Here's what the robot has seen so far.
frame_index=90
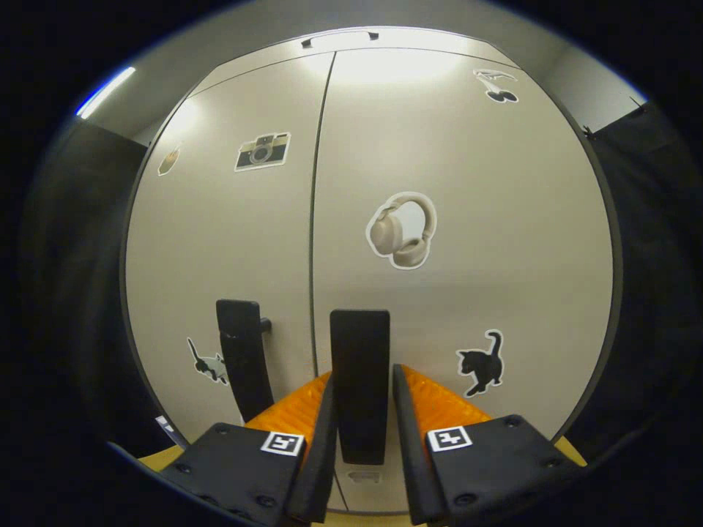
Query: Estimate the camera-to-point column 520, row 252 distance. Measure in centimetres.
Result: 13.7 cm.
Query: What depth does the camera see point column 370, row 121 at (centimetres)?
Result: 16.1 cm.
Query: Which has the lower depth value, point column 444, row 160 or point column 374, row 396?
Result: Point column 374, row 396.
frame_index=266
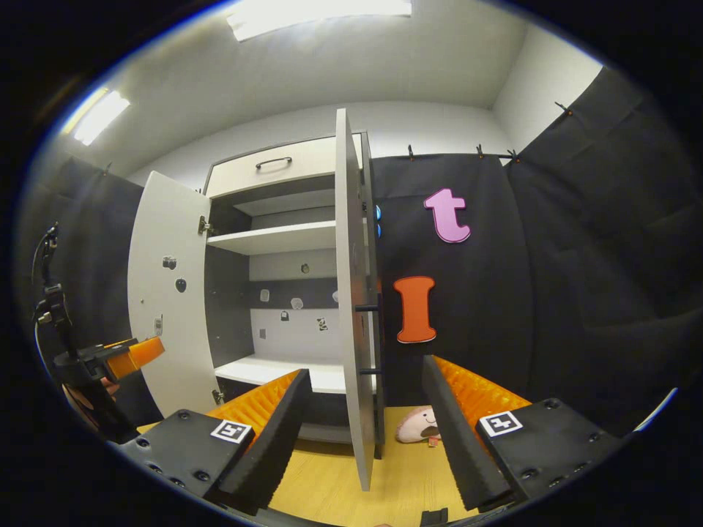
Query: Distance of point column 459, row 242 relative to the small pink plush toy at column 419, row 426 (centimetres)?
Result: 68.2 cm.
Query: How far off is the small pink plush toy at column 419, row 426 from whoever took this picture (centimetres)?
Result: 47.6 cm.
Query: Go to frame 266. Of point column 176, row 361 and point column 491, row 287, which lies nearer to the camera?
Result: Point column 176, row 361.
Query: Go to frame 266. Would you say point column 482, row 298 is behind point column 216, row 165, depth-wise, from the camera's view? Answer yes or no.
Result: Yes.
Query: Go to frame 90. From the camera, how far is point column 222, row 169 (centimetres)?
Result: 18.1 cm.
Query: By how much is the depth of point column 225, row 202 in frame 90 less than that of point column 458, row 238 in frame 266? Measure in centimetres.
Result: 57.8 cm.
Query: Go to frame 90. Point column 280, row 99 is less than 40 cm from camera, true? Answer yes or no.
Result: Yes.
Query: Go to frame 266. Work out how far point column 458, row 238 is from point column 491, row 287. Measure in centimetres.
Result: 22.6 cm.
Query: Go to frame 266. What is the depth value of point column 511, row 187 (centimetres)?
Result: 76.7 cm.
